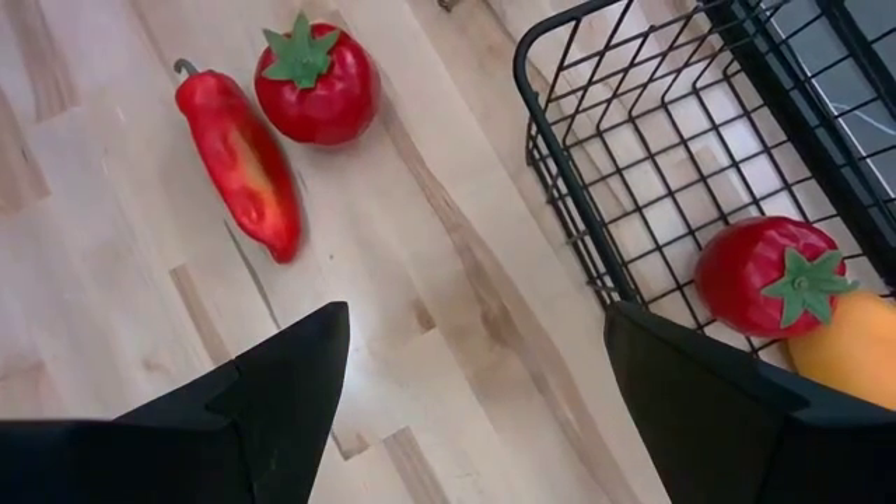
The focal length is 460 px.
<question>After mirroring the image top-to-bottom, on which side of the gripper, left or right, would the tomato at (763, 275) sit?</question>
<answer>right</answer>
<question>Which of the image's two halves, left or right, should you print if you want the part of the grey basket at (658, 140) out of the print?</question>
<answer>left</answer>
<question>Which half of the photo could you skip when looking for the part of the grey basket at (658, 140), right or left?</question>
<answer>left</answer>
